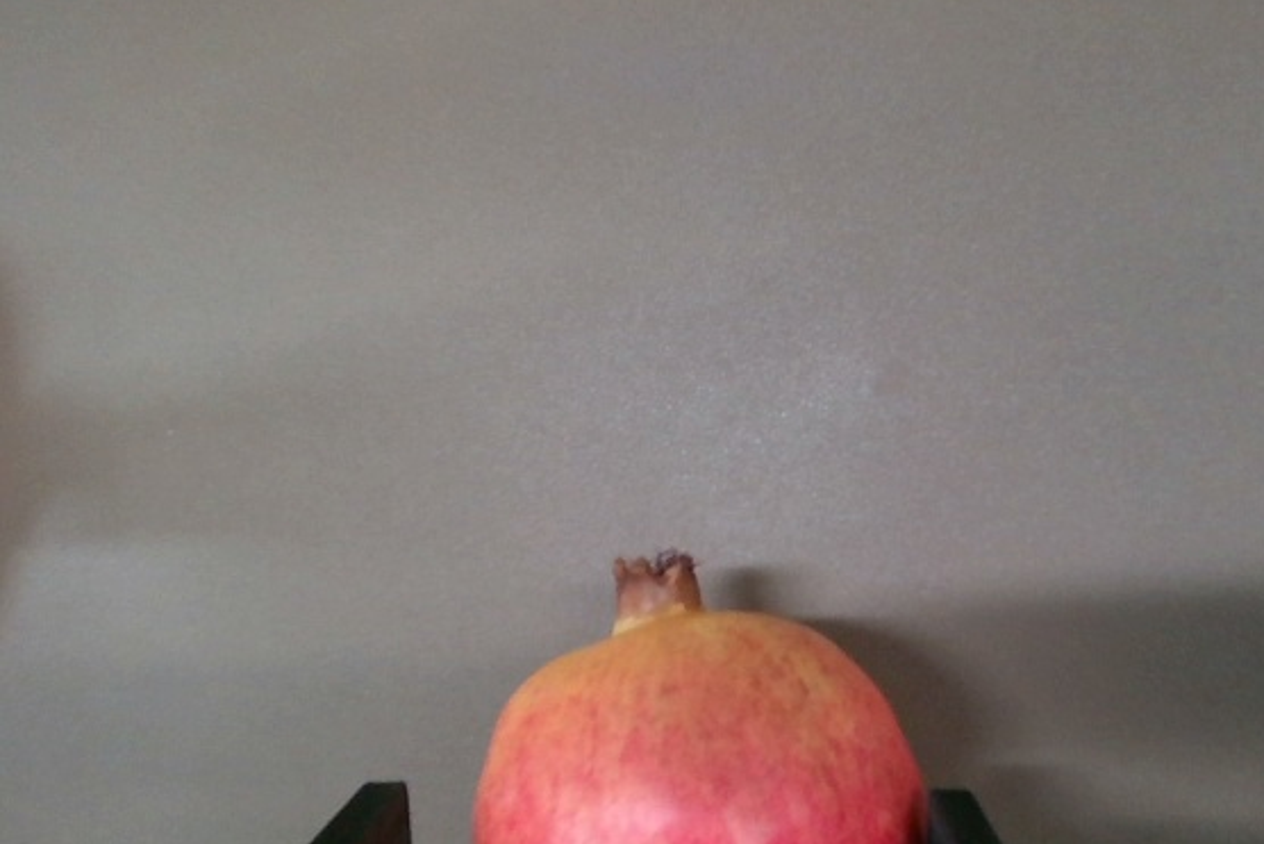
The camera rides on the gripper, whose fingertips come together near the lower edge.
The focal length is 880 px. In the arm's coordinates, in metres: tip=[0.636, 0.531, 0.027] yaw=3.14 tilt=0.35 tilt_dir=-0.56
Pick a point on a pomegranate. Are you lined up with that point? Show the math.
Pomegranate: at (699, 801)
Going straight down, the gripper lands at: (675, 808)
Gap right in the picture ≈ 0.017 m
Gap up in the picture ≈ 0.012 m
Picture right, in the arm's axes = (cos(yaw), sin(yaw)) = (cos(3.14), sin(3.14)) = (-1.000, 0.002)
Picture up, in the arm's axes = (-sin(yaw), cos(yaw)) = (-0.002, -1.000)
Move = gap right × picture right + gap up × picture up = 0.017 × (-1.000, 0.002) + 0.012 × (-0.002, -1.000) = (-0.017, -0.012) m
Goal = tip + move = (0.636, 0.531) + (-0.017, -0.012) = (0.619, 0.519) m
Length of the move = √((-0.017)² + (-0.012)²) = 0.021 m
Lined up (within 0.02 m)? 0.021 ≥ 0.02, so no
